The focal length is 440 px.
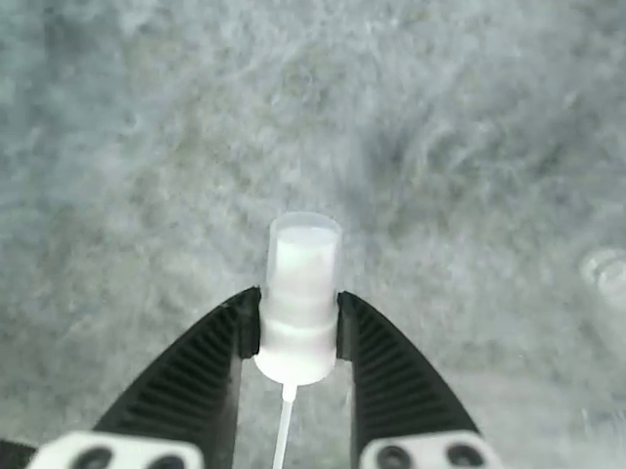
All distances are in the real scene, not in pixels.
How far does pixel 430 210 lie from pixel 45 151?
0.135 meters

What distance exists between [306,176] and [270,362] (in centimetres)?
6.4

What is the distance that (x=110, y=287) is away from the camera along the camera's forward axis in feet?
0.604

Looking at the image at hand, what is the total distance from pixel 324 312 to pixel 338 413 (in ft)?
0.389

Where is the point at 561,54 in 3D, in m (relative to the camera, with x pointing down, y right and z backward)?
(-0.052, 0.074, -0.128)

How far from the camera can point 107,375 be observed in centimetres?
21.3

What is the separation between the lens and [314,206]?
6.27 inches

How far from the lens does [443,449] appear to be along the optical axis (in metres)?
0.074

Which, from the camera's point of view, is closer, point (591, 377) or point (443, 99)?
point (443, 99)

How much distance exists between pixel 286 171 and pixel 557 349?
137 mm

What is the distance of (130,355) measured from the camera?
20.5 centimetres

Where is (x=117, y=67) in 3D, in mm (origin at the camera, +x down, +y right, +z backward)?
(-51, -59, -137)

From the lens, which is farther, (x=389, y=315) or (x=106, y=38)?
(x=389, y=315)

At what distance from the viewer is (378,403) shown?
0.295 feet

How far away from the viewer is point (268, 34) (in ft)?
0.426

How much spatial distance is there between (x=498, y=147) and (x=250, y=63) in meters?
0.083

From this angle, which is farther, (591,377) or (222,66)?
(591,377)

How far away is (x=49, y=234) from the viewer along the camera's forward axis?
0.171 meters

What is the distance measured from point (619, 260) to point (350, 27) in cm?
13.1

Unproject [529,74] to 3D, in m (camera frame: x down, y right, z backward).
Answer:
(-0.047, 0.066, -0.132)

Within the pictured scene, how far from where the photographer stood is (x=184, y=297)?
185 mm
